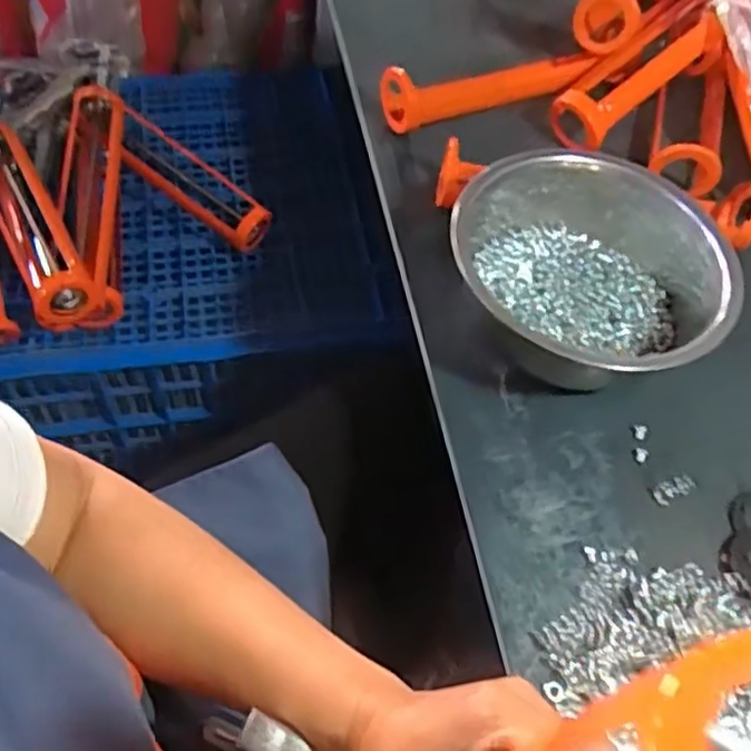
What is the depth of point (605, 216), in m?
0.466
